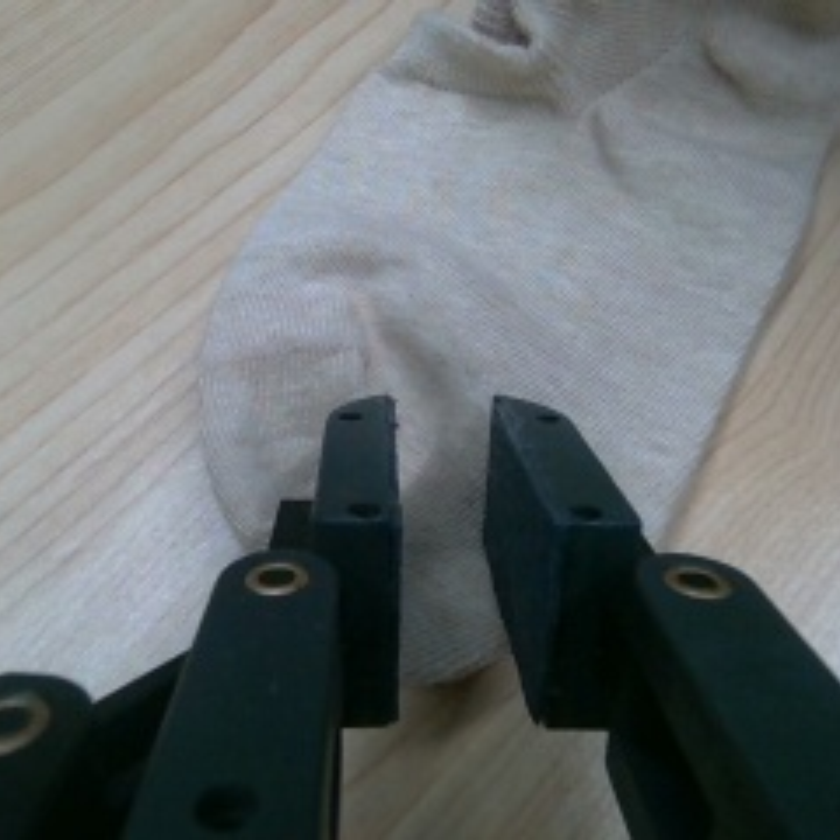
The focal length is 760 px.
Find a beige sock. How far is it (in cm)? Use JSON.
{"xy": [537, 225], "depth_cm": 12.7}
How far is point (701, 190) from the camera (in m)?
0.127
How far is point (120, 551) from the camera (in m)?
0.116
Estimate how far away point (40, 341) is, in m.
0.134
